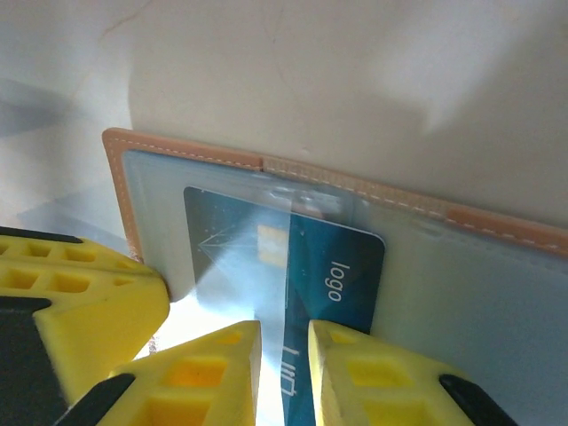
the card at 328,266 z-depth	8.3 cm
the spot at 343,374 z-depth	6.4 cm
the spot at 351,285 z-depth	8.2 cm
the spot at 292,55 z-depth	7.0 cm
the spot at 114,318 z-depth	10.0 cm
the spot at 122,326 z-depth	10.3 cm
camera depth of the spot at 17,98	13.9 cm
